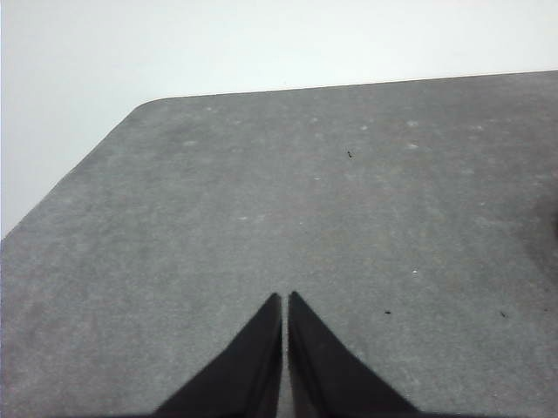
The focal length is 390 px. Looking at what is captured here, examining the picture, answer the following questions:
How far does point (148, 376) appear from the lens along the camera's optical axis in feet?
0.78

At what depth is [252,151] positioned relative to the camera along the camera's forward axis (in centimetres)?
49.2

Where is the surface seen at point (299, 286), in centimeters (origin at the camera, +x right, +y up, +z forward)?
(1.0, -5.7, 29.2)

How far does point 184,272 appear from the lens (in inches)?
12.36

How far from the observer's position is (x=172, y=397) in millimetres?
72

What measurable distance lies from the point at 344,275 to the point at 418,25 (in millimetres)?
511

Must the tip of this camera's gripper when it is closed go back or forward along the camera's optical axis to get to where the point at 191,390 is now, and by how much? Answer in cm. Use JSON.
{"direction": "back", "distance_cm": 4.9}

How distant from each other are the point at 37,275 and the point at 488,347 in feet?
1.10

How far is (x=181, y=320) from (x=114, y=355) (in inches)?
1.78

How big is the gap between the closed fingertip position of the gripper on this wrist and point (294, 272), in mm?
183

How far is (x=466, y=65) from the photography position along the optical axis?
0.67 meters

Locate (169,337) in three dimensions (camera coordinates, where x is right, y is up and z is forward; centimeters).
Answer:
(-7.6, -8.4, 26.1)

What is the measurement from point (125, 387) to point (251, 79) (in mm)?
560

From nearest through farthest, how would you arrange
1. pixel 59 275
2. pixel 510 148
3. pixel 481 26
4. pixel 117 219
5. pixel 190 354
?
pixel 190 354, pixel 59 275, pixel 117 219, pixel 510 148, pixel 481 26

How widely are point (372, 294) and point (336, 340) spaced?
19.6cm

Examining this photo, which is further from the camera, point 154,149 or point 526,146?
point 154,149

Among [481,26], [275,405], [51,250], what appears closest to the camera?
[275,405]

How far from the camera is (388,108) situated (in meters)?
0.58

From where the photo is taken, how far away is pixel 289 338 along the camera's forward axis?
106mm

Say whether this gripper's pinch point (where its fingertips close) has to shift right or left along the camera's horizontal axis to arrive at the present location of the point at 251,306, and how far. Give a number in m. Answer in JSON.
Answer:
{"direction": "left", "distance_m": 0.025}

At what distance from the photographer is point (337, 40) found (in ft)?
2.13

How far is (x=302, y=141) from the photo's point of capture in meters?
0.51

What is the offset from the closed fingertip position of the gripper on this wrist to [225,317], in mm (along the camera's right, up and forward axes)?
(-42, -44, 149)

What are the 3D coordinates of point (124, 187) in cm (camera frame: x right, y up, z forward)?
(-17.8, 2.4, 43.9)

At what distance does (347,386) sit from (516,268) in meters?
0.27

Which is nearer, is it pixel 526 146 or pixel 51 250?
pixel 51 250
